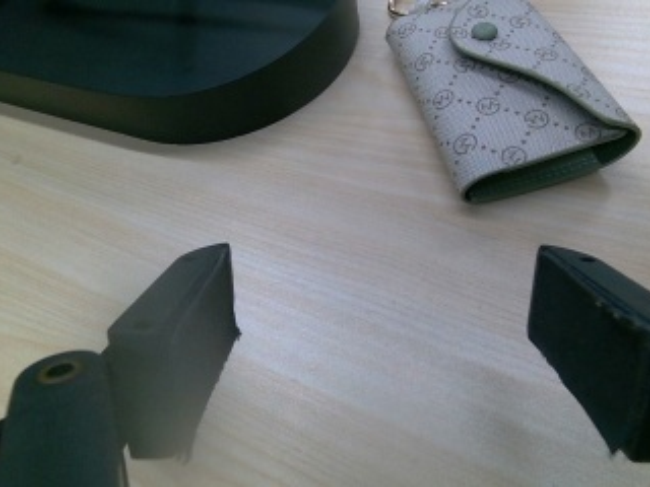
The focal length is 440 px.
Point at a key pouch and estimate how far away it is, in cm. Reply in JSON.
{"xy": [531, 124], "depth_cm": 15.6}
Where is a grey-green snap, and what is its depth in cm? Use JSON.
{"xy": [484, 31], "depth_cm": 17.4}
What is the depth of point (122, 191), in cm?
20.1
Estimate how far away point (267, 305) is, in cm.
15.9
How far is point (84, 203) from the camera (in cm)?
20.1
